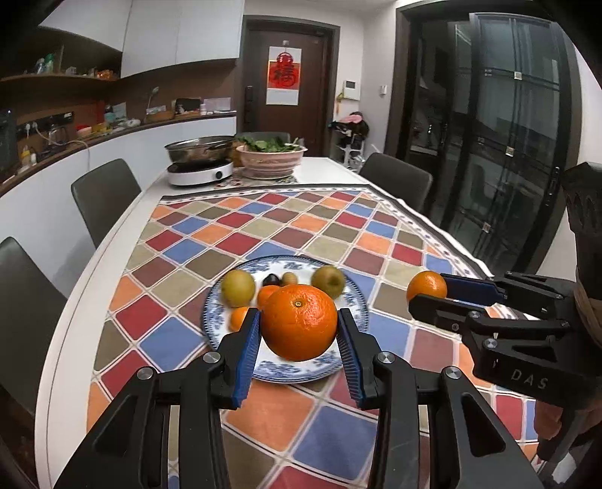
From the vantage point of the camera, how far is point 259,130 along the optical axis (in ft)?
6.796

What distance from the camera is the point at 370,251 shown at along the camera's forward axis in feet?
1.439

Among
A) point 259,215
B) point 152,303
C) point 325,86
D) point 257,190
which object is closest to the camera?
point 152,303

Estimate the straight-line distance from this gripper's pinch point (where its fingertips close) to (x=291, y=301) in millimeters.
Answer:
31

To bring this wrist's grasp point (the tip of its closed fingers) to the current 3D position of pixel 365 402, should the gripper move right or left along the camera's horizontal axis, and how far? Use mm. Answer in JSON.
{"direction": "right", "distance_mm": 22}

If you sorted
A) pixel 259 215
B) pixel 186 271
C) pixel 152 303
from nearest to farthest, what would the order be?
pixel 152 303, pixel 186 271, pixel 259 215

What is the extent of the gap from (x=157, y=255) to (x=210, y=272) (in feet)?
0.430

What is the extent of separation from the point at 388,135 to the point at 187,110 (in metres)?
1.720

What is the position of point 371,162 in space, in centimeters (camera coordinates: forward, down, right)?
(90.5, -40.3, 31.5)

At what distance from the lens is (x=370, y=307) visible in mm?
315

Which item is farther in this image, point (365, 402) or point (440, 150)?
point (440, 150)

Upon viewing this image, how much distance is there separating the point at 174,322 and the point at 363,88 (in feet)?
8.225

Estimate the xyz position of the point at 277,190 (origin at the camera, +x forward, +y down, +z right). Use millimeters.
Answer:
(686, -201, -64)

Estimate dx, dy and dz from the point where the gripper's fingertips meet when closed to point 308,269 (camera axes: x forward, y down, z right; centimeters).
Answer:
(23.4, -1.3, 1.5)

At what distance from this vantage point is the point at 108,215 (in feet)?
1.942

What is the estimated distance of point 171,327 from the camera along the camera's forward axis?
26.0 cm

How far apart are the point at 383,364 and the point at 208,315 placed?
247mm

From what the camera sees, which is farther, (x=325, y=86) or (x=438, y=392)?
(x=325, y=86)

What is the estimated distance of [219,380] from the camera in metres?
0.069

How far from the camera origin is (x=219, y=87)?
155.7cm

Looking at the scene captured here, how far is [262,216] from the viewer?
533mm

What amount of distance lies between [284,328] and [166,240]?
0.429 m

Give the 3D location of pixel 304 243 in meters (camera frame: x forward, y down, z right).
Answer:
(0.444, -0.024, 0.012)

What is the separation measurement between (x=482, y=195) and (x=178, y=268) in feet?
5.056

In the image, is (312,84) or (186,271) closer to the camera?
(186,271)

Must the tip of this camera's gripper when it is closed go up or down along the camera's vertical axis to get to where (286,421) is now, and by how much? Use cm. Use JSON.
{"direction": "down", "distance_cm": 12.5}

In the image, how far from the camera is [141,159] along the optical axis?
1457 millimetres
